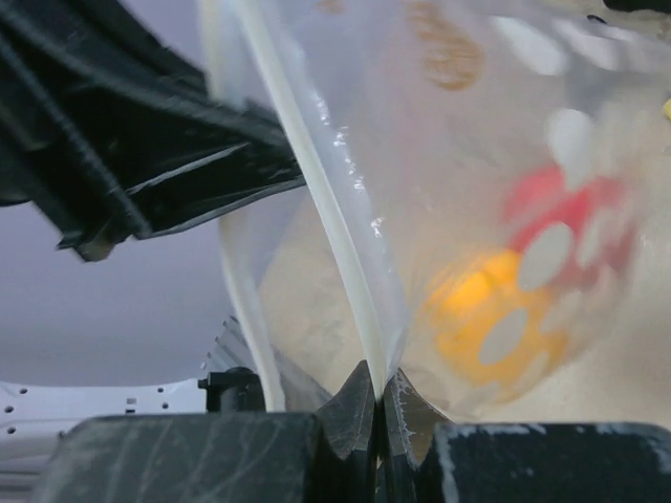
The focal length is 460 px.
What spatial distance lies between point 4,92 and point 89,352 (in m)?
0.630

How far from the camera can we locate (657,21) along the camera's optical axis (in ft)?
1.415

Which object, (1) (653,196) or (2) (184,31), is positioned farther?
(2) (184,31)

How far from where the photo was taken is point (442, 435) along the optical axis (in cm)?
3.4

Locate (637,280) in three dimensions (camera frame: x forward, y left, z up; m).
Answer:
(0.358, -0.256, -0.024)

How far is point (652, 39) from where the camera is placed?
0.415 meters

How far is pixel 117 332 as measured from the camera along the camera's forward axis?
711mm

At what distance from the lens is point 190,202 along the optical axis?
0.645 feet

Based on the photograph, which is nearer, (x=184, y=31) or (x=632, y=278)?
(x=632, y=278)

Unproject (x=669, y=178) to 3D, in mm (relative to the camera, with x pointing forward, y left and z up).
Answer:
(368, -294, 64)

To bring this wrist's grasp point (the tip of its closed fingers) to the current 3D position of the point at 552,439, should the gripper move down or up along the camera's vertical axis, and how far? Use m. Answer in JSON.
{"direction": "up", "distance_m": 0.024}

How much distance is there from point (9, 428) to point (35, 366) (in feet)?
0.961

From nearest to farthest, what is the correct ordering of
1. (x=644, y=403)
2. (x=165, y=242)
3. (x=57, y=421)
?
(x=644, y=403) → (x=57, y=421) → (x=165, y=242)

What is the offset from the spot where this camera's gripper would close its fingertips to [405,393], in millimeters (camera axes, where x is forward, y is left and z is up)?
(-42, -2, 5)

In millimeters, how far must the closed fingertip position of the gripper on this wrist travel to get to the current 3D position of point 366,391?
41

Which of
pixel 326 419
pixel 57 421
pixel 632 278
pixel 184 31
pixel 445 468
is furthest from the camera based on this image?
pixel 184 31

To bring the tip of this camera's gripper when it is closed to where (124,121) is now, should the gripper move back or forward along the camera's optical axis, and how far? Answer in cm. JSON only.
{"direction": "forward", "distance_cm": 2.9}

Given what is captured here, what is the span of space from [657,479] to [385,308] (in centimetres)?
8.0

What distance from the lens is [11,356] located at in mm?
641

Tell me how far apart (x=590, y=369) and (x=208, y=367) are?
24.16 inches

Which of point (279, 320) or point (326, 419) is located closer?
point (326, 419)

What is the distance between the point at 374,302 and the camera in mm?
105

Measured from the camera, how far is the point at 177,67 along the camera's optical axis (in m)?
0.176

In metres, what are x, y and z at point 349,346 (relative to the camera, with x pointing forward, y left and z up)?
(0.577, -0.019, -0.120)

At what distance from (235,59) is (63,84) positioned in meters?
0.056

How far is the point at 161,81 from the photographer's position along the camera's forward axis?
166 mm
